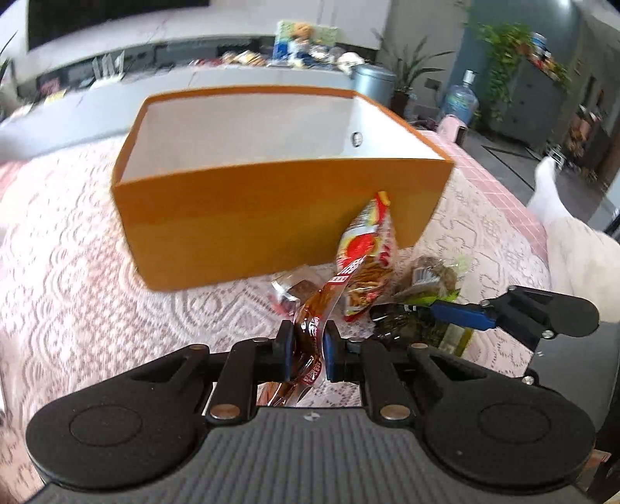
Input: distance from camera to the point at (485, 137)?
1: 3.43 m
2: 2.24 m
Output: 2: 2.24 m
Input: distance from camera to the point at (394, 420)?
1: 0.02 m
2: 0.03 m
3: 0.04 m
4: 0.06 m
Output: 4: 0.06 m
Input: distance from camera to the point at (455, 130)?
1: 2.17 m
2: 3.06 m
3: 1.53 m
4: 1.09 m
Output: 3: 1.53 m
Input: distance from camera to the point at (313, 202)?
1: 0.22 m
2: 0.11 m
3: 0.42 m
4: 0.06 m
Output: 1: 0.22 m
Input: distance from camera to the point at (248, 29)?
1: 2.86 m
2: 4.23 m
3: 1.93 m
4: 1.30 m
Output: 4: 1.30 m
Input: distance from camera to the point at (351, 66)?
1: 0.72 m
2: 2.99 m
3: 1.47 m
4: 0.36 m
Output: 3: 1.47 m
